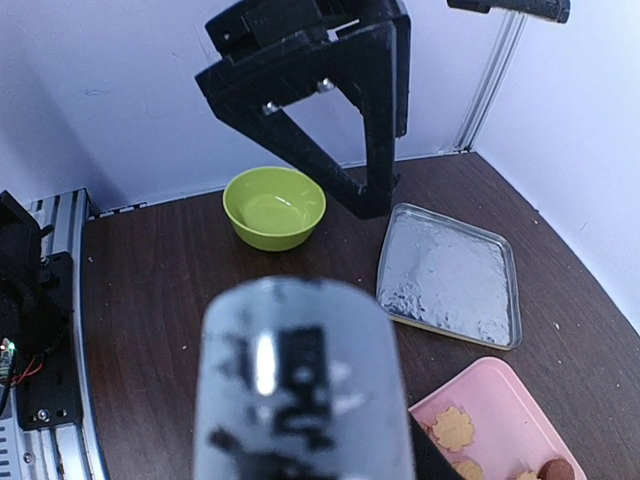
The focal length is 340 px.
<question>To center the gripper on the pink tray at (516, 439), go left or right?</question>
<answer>right</answer>
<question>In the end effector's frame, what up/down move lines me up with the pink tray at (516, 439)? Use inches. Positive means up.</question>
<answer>-8.1</answer>
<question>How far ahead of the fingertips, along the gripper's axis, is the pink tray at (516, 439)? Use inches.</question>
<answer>3.8</answer>
